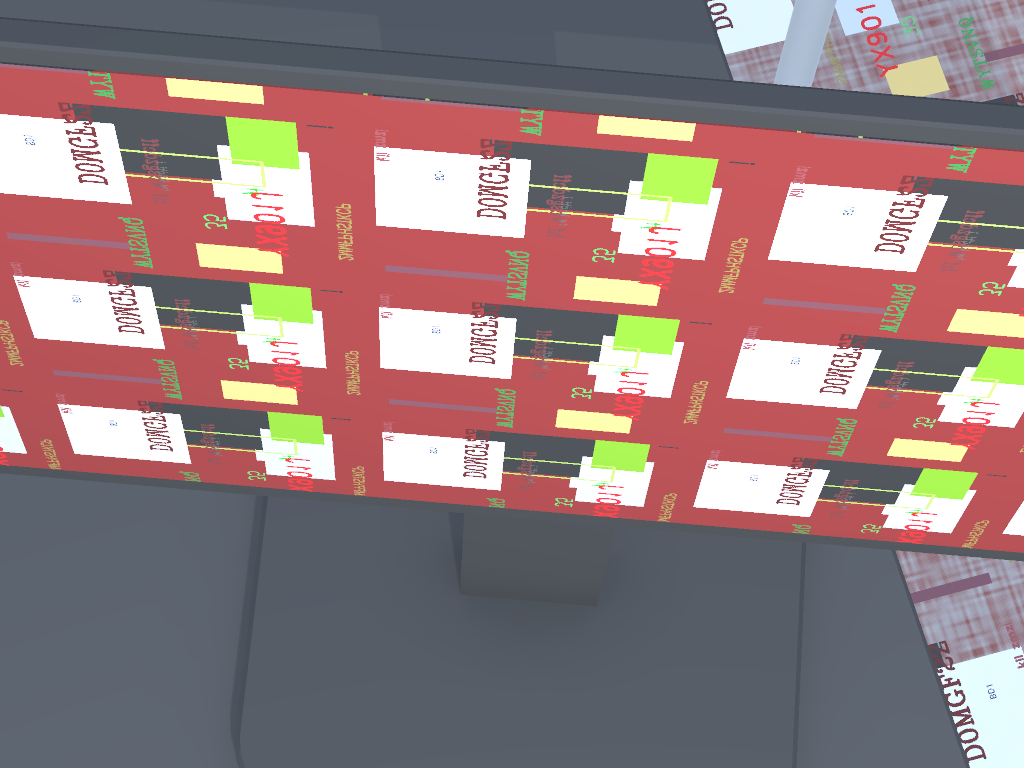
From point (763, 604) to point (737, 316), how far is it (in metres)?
0.34

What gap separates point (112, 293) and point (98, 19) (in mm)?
417

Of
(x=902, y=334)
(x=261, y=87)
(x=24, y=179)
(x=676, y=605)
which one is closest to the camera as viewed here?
(x=261, y=87)

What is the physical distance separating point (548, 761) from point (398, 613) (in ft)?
0.28

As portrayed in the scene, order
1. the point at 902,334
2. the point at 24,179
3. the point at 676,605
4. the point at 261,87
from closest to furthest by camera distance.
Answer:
the point at 261,87, the point at 24,179, the point at 902,334, the point at 676,605

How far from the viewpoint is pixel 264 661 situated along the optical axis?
1.08 metres

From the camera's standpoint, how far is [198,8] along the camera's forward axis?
119.9 centimetres

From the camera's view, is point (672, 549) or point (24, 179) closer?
point (24, 179)

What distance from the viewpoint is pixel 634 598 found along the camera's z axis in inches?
43.28

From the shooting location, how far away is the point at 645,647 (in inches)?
43.01

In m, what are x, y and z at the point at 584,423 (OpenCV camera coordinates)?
(0.023, 0.013, 0.875)

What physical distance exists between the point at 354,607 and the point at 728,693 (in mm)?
152

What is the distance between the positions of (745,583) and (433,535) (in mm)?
127

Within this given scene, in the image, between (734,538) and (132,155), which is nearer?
(132,155)

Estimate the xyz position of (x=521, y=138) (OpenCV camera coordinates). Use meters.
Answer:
(0.002, -0.061, 0.687)

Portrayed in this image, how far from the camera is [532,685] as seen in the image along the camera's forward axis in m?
1.08

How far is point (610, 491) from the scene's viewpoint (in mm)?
934

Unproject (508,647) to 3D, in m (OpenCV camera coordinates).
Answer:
(-0.001, 0.104, 1.090)

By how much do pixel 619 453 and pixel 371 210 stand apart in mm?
191

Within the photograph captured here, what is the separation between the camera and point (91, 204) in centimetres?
74.6

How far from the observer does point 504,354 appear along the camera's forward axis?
0.82 meters

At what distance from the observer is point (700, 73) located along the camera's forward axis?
1.20m
